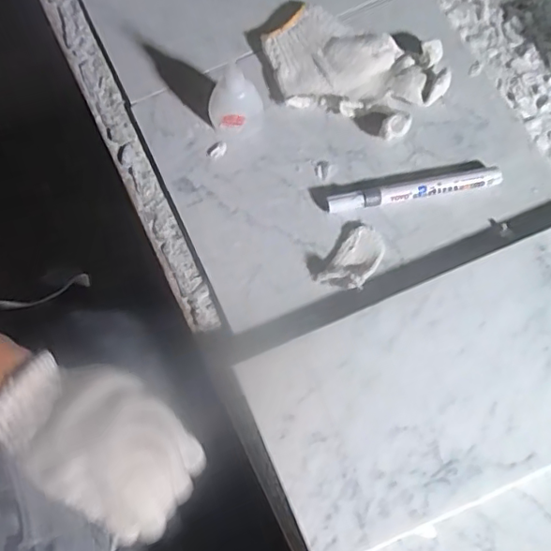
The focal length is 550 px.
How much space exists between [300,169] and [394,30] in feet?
0.563

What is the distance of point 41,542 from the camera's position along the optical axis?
355 mm

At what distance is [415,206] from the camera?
0.464 metres

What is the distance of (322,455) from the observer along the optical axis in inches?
15.71

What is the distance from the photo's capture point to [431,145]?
1.589 feet

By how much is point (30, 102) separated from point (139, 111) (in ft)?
3.971

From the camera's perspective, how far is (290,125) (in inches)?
19.07

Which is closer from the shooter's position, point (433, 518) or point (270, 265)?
point (433, 518)

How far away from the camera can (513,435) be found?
0.407m

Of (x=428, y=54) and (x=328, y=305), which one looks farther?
(x=428, y=54)

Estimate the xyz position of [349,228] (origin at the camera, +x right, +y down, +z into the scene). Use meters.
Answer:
(0.060, -0.040, 0.463)

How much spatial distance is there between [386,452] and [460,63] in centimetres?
34.6

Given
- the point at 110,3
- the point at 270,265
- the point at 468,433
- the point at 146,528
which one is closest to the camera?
the point at 146,528

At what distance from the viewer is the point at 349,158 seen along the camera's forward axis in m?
0.480

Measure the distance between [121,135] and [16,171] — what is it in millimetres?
1195

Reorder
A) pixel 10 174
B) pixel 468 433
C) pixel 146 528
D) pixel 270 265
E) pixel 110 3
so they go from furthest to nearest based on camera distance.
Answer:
1. pixel 10 174
2. pixel 110 3
3. pixel 270 265
4. pixel 468 433
5. pixel 146 528

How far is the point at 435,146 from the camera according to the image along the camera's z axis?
0.484 m

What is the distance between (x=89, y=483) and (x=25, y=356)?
0.098 meters

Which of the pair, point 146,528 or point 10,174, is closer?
point 146,528

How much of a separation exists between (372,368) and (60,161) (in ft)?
4.549

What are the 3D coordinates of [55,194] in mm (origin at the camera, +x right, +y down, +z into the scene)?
(-648, -239, 1560)

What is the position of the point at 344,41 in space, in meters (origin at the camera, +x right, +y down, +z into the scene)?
(0.061, -0.211, 0.492)

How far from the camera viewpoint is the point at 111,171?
1.580m
